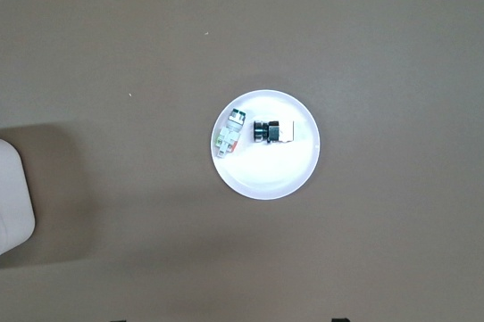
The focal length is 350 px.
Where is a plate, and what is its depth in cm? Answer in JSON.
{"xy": [264, 171], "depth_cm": 61.0}
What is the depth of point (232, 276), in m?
0.65
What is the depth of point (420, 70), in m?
0.57
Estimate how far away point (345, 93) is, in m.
0.58
